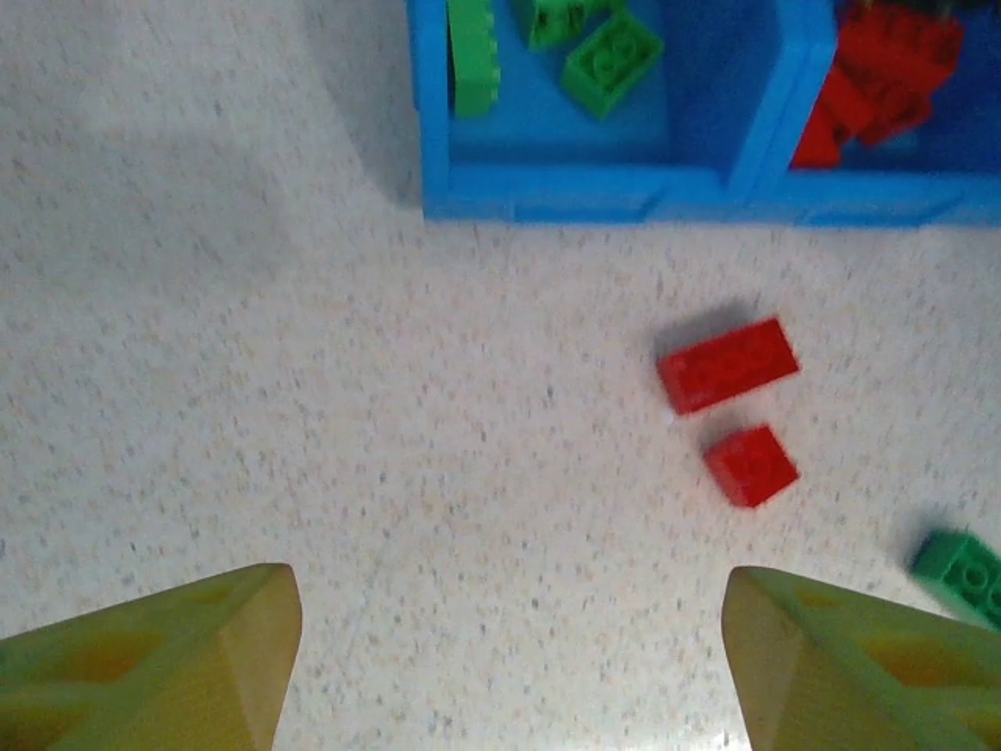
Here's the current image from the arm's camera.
To place the green brick at (962, 571) at the long red brick at (728, 363), would a person move it down or up in the picture?
[a] down [b] up
-> b
Looking at the gripper camera image, is the small red brick at (751, 465) wider than 80 millimetres?
[a] No [b] Yes
-> a
The long red brick at (728, 363) is the destination. Which way should the green brick at (962, 571) be pushed: left or right?
[a] right [b] left
-> b
Horizontally in the photo, is the path from the green brick at (962, 571) to the small red brick at (751, 465) to the right or to the left?
[a] left [b] right
-> a
